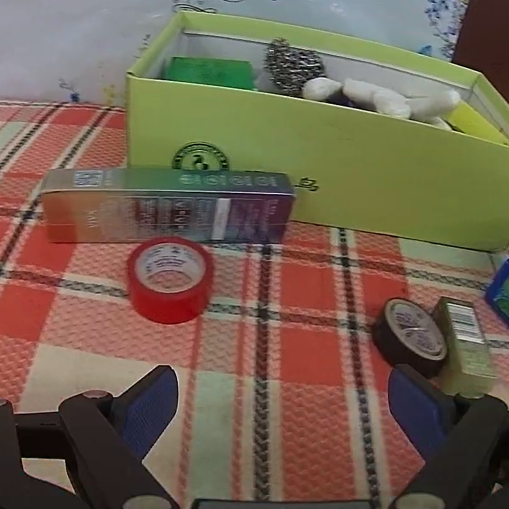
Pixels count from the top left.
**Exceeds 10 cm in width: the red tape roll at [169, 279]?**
No.

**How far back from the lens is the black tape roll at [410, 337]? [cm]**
About 23.4 cm.

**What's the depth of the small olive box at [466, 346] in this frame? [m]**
About 0.227 m.

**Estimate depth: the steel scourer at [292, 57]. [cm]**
About 33.3 cm.

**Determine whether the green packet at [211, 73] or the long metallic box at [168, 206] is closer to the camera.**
The long metallic box.

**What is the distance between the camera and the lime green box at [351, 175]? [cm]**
About 28.3 cm.

